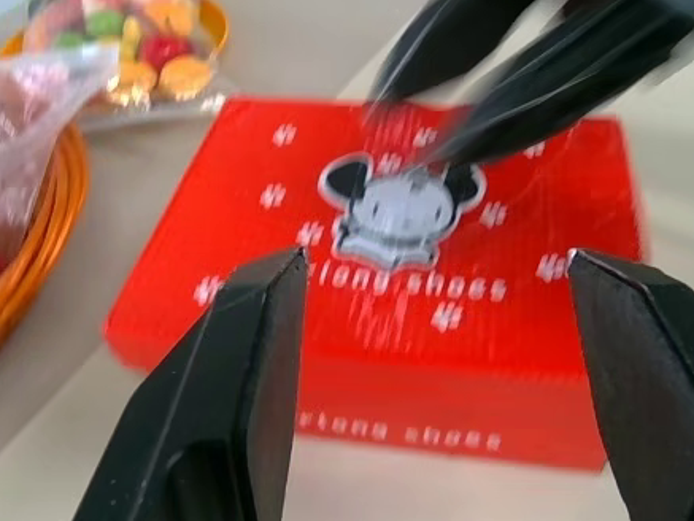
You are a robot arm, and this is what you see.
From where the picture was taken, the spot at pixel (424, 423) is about 23.3 cm away.
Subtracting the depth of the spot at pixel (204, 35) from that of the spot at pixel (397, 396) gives -21.7 cm.
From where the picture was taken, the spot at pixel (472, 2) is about 16.2 cm away.
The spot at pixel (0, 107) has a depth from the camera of 30.4 cm.
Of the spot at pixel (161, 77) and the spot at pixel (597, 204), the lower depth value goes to the spot at pixel (597, 204).
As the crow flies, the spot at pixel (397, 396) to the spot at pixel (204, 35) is 32.2 cm.
